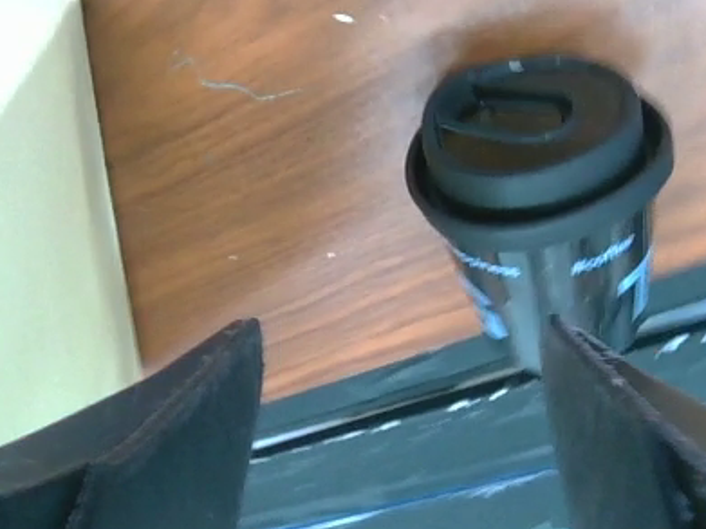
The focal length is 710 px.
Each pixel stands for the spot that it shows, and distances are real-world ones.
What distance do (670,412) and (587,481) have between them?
2.1 centimetres

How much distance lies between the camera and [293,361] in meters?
0.38

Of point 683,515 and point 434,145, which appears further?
point 434,145

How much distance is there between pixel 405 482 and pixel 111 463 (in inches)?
14.14

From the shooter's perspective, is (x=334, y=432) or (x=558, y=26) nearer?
(x=558, y=26)

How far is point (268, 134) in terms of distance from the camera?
0.31 meters

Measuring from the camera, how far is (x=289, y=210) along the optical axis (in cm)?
32.7

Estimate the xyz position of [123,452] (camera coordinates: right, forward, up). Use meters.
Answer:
(-0.026, 0.083, -0.021)

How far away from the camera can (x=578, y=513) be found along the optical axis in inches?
4.47

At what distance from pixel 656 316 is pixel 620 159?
13.6 centimetres

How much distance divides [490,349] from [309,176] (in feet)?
0.41

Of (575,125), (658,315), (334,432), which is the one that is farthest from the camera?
(334,432)

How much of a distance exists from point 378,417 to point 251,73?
0.656 ft

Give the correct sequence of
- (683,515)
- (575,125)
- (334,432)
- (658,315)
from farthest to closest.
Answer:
(334,432) → (658,315) → (575,125) → (683,515)

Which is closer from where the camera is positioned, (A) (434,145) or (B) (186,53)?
(A) (434,145)

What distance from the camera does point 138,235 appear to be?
13.95 inches

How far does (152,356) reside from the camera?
15.89 inches

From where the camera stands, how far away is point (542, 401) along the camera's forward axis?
0.36 meters

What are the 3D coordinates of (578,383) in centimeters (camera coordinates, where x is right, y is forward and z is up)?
(3.7, 11.5, -2.0)

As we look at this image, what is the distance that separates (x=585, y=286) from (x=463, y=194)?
0.05 m

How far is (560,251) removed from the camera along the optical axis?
223 millimetres

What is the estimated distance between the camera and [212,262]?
1.164 feet

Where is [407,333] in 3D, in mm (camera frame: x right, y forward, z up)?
(27, 355, -34)
